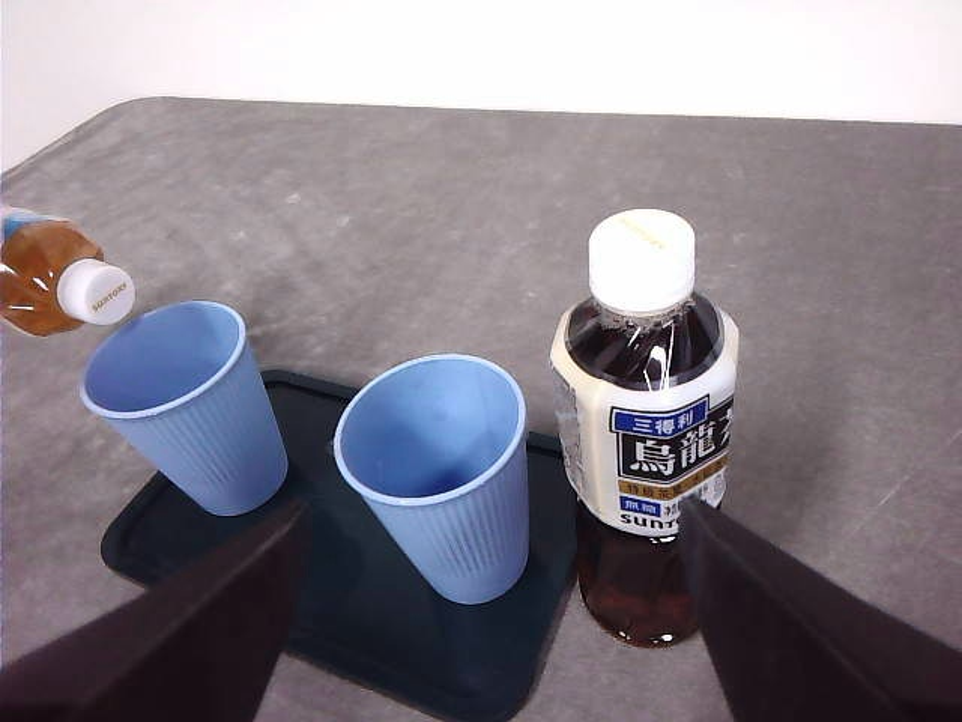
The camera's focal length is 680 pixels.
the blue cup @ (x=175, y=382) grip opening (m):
0.08
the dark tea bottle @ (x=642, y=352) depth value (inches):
8
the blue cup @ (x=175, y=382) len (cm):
12
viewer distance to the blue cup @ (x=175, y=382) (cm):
39
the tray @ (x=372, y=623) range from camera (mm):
339
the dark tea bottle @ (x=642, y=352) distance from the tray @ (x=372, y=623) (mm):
217
